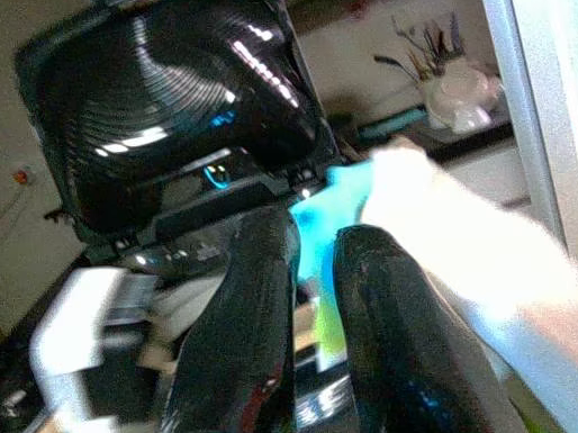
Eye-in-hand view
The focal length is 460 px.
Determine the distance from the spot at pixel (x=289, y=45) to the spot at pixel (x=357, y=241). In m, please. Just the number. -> 0.700
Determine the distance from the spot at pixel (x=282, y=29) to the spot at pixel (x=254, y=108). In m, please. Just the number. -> 0.135
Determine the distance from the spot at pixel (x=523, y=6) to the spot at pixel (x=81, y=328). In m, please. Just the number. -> 0.288
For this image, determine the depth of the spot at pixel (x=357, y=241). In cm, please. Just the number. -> 8.6
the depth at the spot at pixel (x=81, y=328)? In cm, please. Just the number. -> 13.5
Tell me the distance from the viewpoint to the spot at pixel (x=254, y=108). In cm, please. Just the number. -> 72.9
